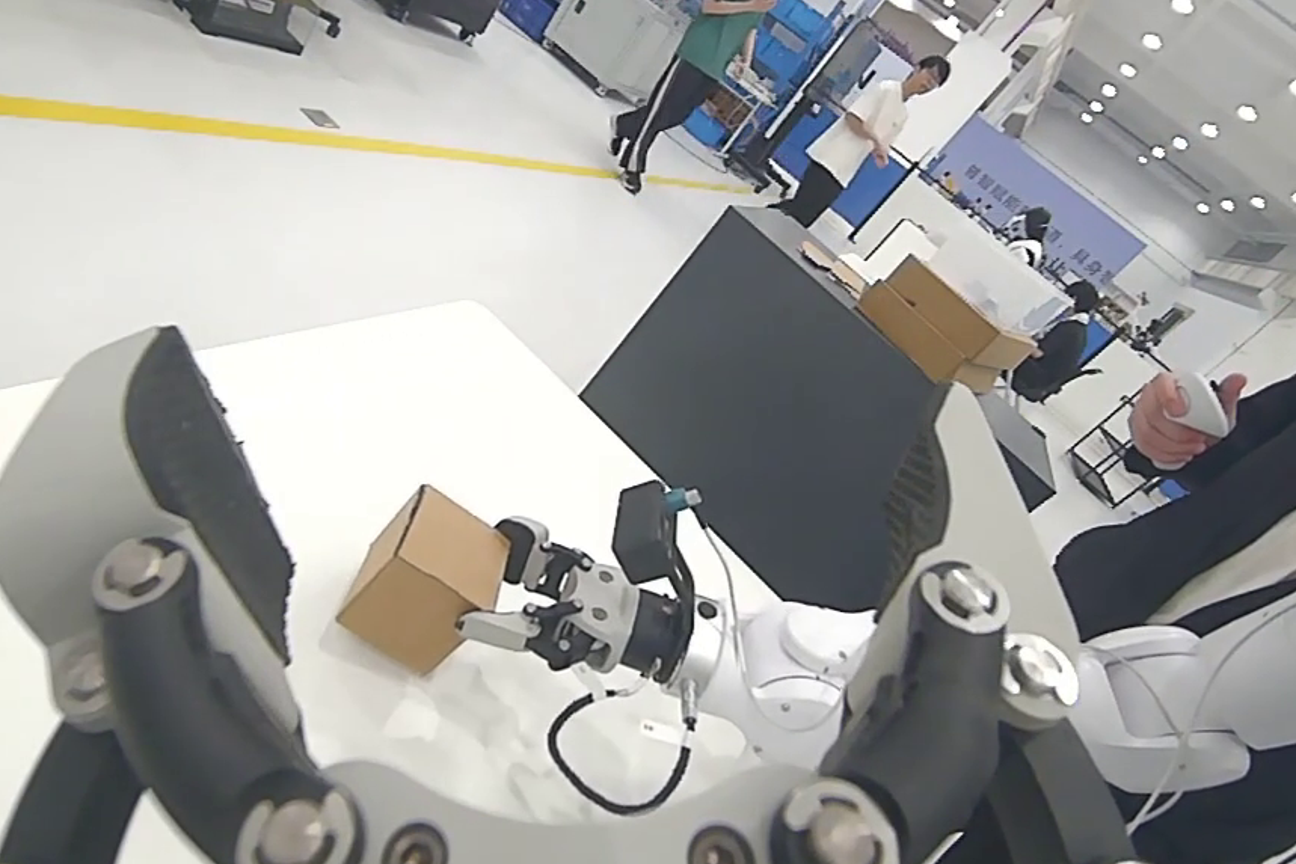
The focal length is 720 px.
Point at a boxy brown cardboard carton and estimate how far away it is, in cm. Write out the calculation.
Location: (435, 564)
Opposite edges: (379, 650), (474, 517)
Apparent span = √((474 − 379)² + (650 − 517)²) = 163 px
Physical span ≈ 11.5 cm
Depth = focal length × physical span ÷ apparent span = 720 × 11.5 ÷ 163 = 50.8 cm
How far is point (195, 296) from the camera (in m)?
1.666
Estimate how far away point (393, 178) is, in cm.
273.4
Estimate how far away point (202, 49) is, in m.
2.605
